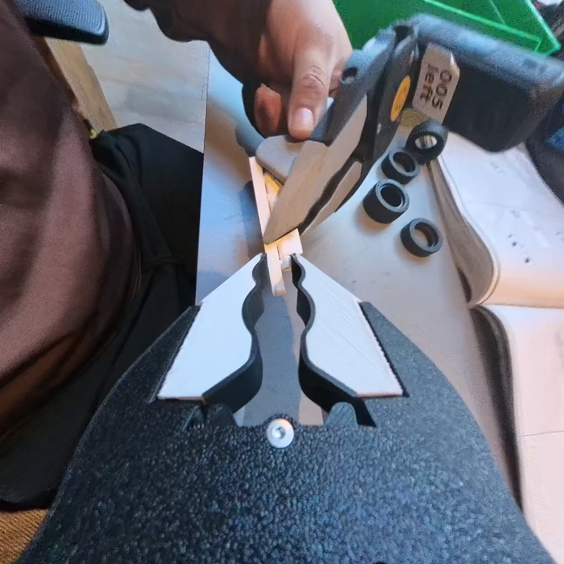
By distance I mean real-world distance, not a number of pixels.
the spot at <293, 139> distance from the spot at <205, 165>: 11.1 cm
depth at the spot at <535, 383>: 22.2 cm
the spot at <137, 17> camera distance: 123.7 cm
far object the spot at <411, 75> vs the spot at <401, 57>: the spot at <411, 75>
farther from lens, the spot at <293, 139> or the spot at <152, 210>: the spot at <152, 210>
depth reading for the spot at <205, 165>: 23.1 cm
